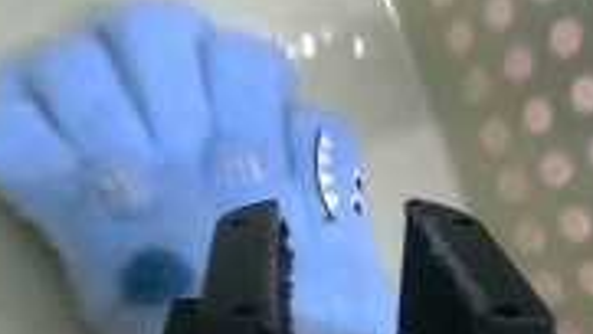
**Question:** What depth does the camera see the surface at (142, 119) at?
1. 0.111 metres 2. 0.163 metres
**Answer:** 2. 0.163 metres

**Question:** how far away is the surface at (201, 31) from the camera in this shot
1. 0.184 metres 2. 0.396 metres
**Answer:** 1. 0.184 metres

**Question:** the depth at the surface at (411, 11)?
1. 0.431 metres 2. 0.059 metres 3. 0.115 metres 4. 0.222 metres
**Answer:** 4. 0.222 metres

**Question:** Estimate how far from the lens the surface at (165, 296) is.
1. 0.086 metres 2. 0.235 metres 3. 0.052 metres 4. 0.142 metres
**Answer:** 4. 0.142 metres

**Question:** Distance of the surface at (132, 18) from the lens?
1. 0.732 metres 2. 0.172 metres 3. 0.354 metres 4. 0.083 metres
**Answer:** 2. 0.172 metres

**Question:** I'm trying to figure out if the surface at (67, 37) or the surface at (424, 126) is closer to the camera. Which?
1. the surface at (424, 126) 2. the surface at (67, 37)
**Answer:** 2. the surface at (67, 37)

